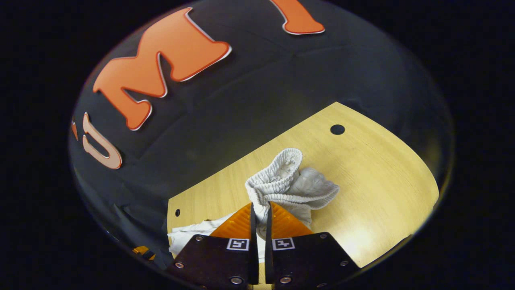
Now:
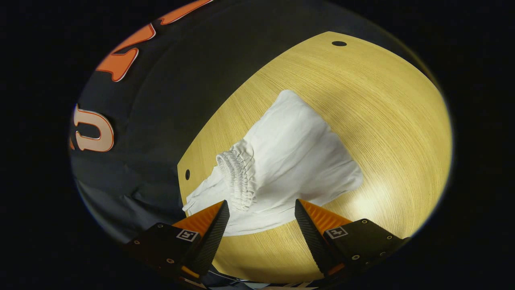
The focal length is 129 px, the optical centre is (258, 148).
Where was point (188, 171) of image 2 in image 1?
[178, 210]
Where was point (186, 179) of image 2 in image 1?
[176, 215]
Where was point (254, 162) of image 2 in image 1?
hidden
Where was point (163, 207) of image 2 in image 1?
[147, 225]
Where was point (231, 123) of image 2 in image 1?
[222, 191]
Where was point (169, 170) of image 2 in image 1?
[161, 202]
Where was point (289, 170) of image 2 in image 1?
hidden
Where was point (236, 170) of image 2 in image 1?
hidden
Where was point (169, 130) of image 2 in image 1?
[170, 176]
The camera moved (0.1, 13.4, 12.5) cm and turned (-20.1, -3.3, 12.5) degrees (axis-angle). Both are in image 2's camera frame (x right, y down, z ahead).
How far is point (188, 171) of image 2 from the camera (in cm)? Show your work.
Match in image 1: (178, 210)
Lens distortion: too large to triangulate
Estimated depth ≈ 52.6 cm
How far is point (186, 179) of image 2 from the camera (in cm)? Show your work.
Match in image 1: (176, 215)
Lens distortion: too large to triangulate
Estimated depth ≈ 52.3 cm
